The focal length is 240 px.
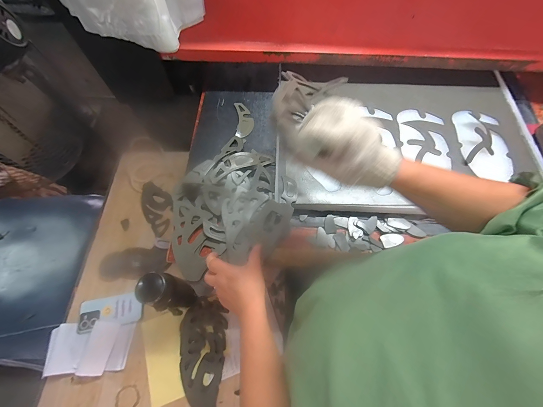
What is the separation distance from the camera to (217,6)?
50.3cm

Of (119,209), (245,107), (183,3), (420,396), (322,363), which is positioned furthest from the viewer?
(119,209)

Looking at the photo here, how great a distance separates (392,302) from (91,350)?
0.752 meters

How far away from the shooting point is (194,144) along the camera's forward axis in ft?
1.956

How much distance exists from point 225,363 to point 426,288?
581 mm

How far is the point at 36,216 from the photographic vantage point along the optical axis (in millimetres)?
1022

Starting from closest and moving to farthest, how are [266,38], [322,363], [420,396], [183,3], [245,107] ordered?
[420,396], [322,363], [183,3], [266,38], [245,107]

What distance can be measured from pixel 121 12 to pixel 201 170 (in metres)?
0.285

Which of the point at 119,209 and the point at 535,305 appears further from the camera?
the point at 119,209

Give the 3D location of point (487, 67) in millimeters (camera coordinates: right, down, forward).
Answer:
(532, -336, 586)

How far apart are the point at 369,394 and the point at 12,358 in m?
1.240

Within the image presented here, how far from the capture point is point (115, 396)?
589 mm

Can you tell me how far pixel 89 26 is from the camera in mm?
375

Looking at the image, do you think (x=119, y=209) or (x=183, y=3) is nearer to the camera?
(x=183, y=3)

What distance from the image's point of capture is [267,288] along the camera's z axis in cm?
68.7

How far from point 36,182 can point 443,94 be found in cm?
191.7

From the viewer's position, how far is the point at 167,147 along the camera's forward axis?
33.44 inches

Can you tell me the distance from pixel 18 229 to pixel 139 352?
2.804 ft

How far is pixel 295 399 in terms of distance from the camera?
0.765 ft

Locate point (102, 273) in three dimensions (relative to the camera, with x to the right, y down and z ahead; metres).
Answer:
(-0.500, 0.206, 0.703)

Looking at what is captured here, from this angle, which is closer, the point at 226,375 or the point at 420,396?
the point at 420,396

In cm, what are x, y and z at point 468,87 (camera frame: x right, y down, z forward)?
(51.6, -30.5, 62.5)

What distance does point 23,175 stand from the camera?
129.0 cm
